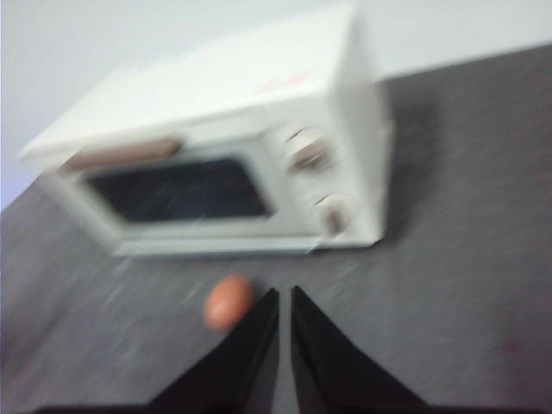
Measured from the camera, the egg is 39 cm away.
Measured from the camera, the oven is 31 cm away.
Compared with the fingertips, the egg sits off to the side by 5 cm left.
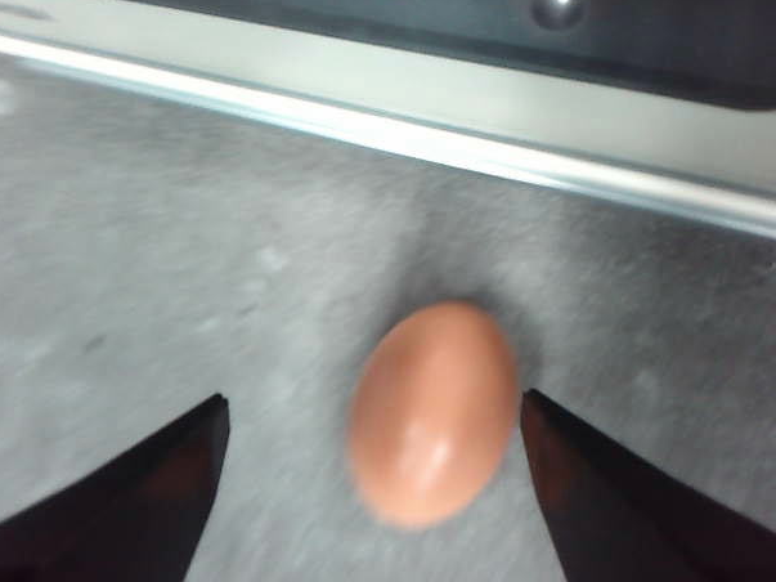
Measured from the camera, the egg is 15 cm away.
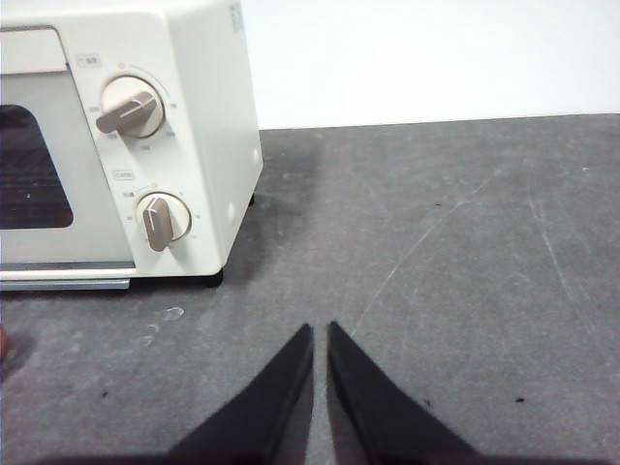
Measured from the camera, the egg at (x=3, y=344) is 29 cm away.
